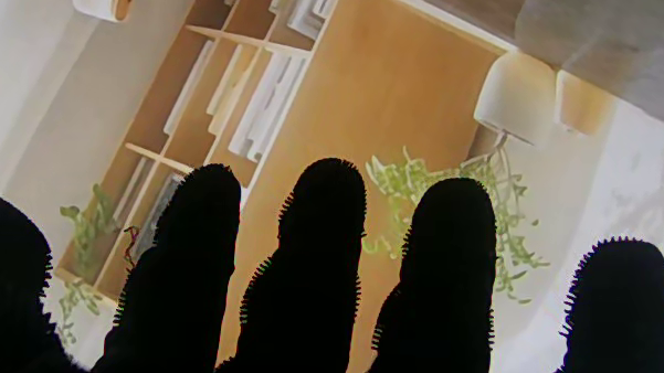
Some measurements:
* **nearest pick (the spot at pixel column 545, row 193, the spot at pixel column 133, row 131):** The spot at pixel column 133, row 131
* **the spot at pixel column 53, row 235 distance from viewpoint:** 453 mm
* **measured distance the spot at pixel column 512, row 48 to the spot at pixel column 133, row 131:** 342 mm
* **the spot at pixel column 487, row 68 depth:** 555 mm
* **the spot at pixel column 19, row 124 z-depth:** 454 mm
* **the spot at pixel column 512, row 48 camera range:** 560 mm
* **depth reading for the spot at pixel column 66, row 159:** 461 mm
